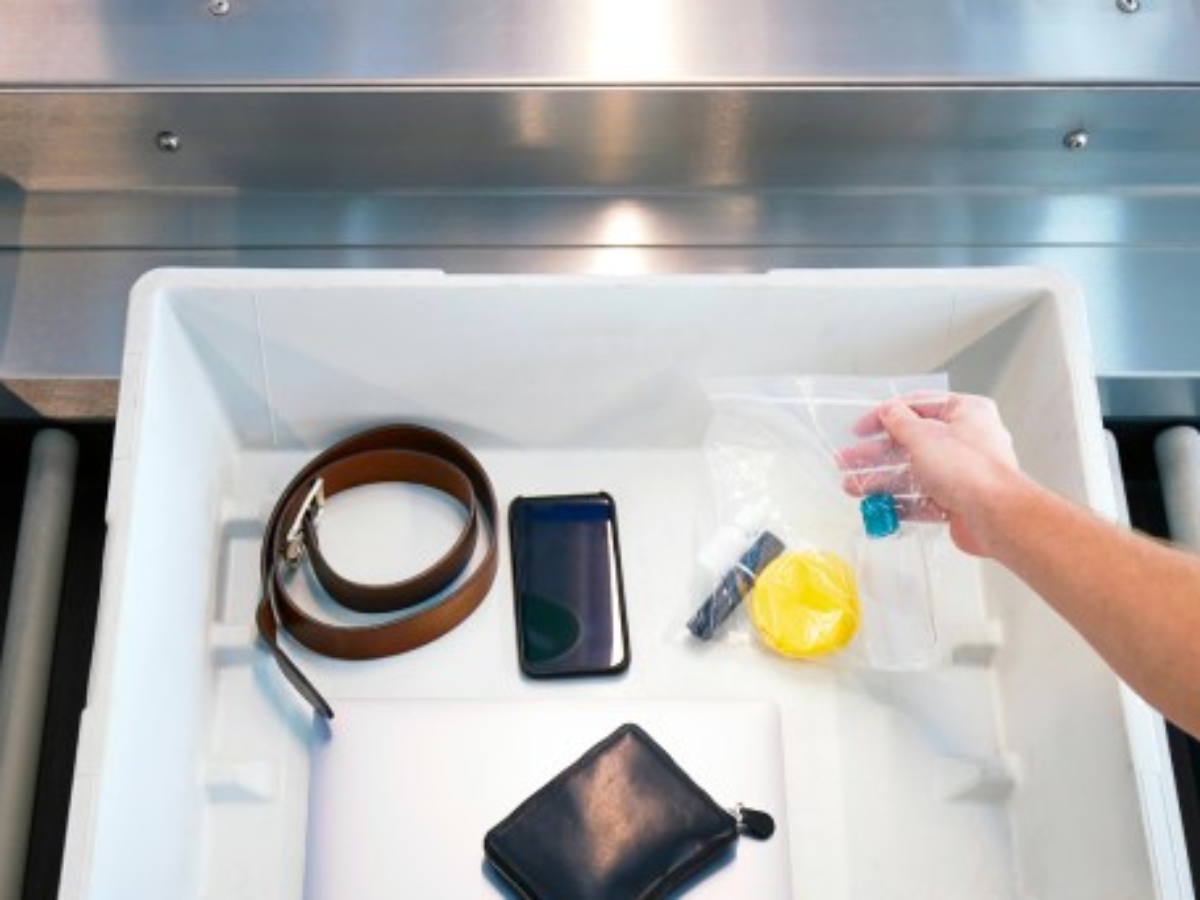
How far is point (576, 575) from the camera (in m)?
0.981
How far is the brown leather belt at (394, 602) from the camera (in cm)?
95.4
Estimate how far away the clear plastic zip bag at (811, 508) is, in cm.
98.8
